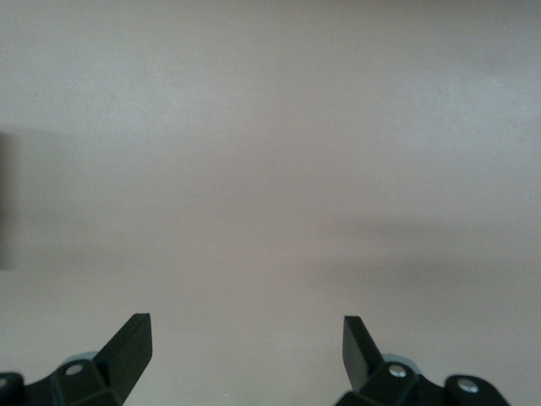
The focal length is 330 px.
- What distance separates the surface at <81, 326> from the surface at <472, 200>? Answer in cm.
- Looks like 75.4 centimeters.
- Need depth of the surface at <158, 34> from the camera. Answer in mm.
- Approximately 530 millimeters.
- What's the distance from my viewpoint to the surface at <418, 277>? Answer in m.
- It's roughly 0.594 meters from the lens.
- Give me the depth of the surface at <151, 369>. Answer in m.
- Around 0.630 meters.
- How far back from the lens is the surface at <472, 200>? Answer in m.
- It's roughly 0.570 meters from the lens.
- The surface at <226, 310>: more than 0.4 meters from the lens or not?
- yep
